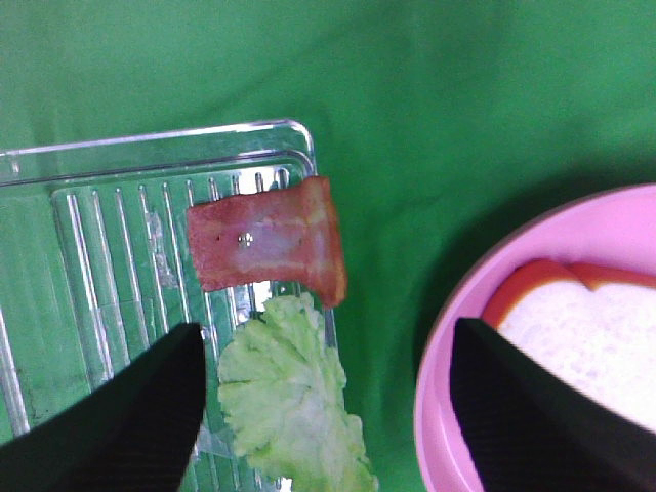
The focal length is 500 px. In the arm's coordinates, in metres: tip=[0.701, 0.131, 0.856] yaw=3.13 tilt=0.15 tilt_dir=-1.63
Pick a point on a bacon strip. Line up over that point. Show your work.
Bacon strip: pixel (277, 235)
Where the gripper would land: (322, 292)
Error right in the image ≈ -0.019 m
Error up in the image ≈ 0.001 m
Image right, in the arm's axes = (cos(yaw), sin(yaw)) = (cos(3.13), sin(3.13)) = (-1.000, 0.012)
Image up, in the arm's axes = (-sin(yaw), cos(yaw)) = (-0.012, -1.000)
Move = error right · image right + error up · image up = -0.019 · (-1.000, 0.012) + 0.001 · (-0.012, -1.000) = (0.019, -0.001) m
New position = tip + move = (0.701, 0.131) + (0.019, -0.001) = (0.720, 0.130) m
Length of the move = √(0.019² + (-0.001)²) = 0.019 m
Already lined up (within 0.02 m)? 0.019 < 0.02, so yes
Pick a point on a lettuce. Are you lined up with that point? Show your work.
Lettuce: pixel (281, 376)
Where the gripper would land: (322, 292)
Error right in the image ≈ -0.016 m
Error up in the image ≈ -0.065 m
Image right, in the arm's axes = (cos(yaw), sin(yaw)) = (cos(3.13), sin(3.13)) = (-1.000, 0.012)
Image up, in the arm's axes = (-sin(yaw), cos(yaw)) = (-0.012, -1.000)
Move = error right · image right + error up · image up = -0.016 · (-1.000, 0.012) + (-0.065) · (-0.012, -1.000) = (0.017, 0.065) m
New position = tip + move = (0.701, 0.131) + (0.017, 0.065) = (0.718, 0.196) m
Length of the move = √(0.017² + 0.065²) = 0.067 m
Lined up (within 0.02 m)? 0.067 ≥ 0.02, so no
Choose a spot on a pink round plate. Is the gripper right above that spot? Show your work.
Pink round plate: pixel (607, 228)
Where the gripper would land: (322, 292)
Error right in the image ≈ 0.127 m
Error up in the image ≈ 0.009 m
Image right, in the arm's axes = (cos(yaw), sin(yaw)) = (cos(3.13), sin(3.13)) = (-1.000, 0.012)
Image up, in the arm's axes = (-sin(yaw), cos(yaw)) = (-0.012, -1.000)
Move = error right · image right + error up · image up = 0.127 · (-1.000, 0.012) + 0.009 · (-0.012, -1.000) = (-0.127, -0.007) m
New position = tip + move = (0.701, 0.131) + (-0.127, -0.007) = (0.574, 0.124) m
Length of the move = √((-0.127)² + (-0.007)²) = 0.127 m
Lined up (within 0.02 m)? 0.127 ≥ 0.02, so no
